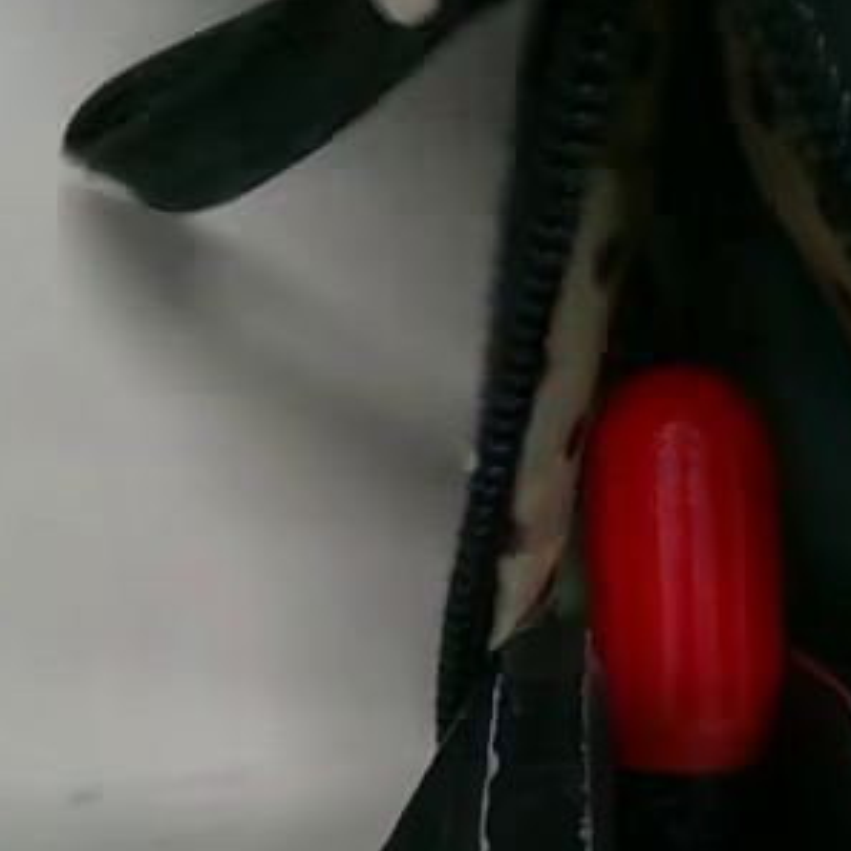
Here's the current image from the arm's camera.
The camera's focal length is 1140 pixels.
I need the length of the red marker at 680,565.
3.2 cm.
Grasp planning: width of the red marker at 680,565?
1.5 cm.
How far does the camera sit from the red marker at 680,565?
8.6 cm.
